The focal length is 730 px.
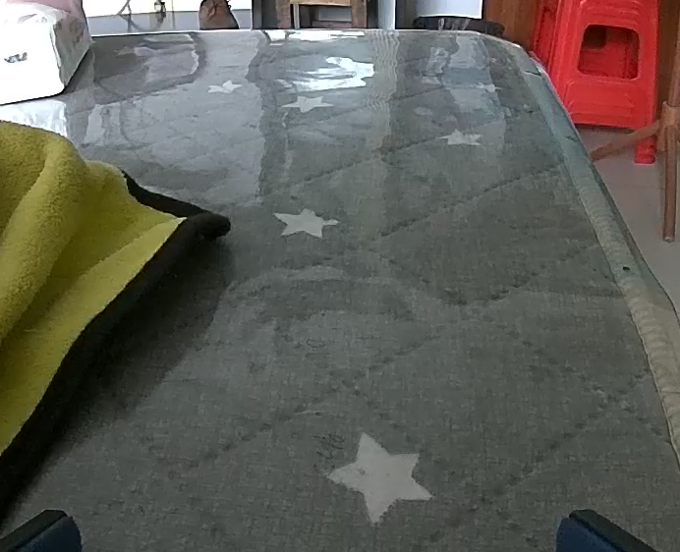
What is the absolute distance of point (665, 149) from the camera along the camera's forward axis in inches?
69.34

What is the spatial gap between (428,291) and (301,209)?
6.8 centimetres

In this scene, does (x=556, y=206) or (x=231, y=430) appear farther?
(x=556, y=206)

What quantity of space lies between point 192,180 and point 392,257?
0.100 meters

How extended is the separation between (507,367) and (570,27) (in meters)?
1.840

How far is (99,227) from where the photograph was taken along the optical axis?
22.0 centimetres

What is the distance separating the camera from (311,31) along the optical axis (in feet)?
1.677

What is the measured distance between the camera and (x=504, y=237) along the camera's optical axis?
0.840 feet

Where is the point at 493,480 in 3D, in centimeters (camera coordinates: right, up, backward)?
(3.5, -4.6, -16.1)

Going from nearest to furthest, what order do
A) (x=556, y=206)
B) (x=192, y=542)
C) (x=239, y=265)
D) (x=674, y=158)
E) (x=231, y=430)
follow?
(x=192, y=542), (x=231, y=430), (x=239, y=265), (x=556, y=206), (x=674, y=158)

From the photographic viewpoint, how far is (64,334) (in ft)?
0.624

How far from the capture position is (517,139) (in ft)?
1.106

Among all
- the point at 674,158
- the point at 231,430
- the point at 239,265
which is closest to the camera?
the point at 231,430

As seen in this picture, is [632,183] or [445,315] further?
[632,183]

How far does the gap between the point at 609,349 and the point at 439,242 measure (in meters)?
0.074

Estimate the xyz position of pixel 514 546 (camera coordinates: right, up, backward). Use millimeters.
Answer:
(37, -57, -145)

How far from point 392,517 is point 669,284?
149.7 centimetres

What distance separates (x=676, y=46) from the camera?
1712 millimetres

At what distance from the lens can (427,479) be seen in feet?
0.529

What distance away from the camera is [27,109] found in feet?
1.264

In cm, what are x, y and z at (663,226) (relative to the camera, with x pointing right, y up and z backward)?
(76.8, 12.8, -162.6)

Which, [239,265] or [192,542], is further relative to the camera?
[239,265]

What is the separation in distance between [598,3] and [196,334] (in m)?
1.884
